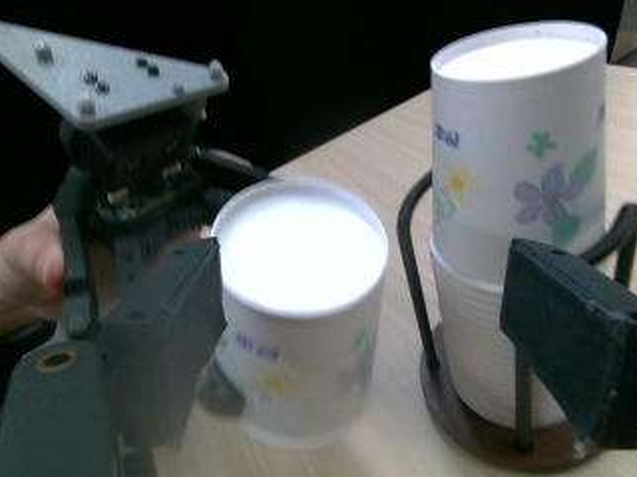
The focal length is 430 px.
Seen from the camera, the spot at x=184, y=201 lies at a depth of 20.3 centimeters.
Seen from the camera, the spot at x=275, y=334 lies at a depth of 12.7 centimeters.
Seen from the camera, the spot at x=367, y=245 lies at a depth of 13.8 centimeters.
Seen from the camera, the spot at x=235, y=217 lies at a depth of 14.3 centimeters.
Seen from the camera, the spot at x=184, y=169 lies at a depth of 20.8 centimeters.
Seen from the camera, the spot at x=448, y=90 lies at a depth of 14.2 centimeters.
